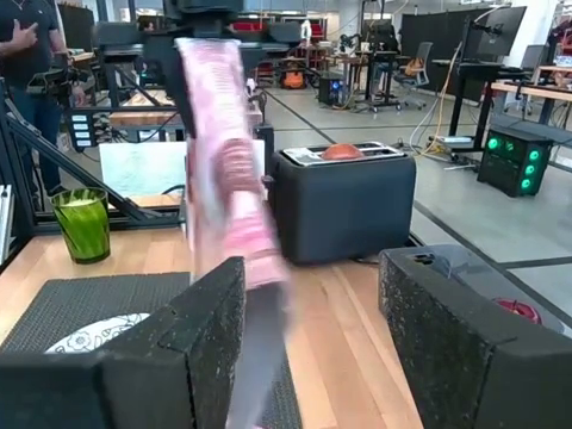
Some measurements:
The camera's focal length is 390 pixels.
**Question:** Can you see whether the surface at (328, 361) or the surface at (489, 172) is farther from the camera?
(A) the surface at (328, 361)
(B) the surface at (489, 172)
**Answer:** (B) the surface at (489, 172)

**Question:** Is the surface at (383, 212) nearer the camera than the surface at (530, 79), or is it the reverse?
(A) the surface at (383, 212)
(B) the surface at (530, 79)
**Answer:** (A) the surface at (383, 212)

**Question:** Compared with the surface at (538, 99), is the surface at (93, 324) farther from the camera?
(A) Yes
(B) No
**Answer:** (B) No

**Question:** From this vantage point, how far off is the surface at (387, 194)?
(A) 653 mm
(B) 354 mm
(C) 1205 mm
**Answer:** (A) 653 mm

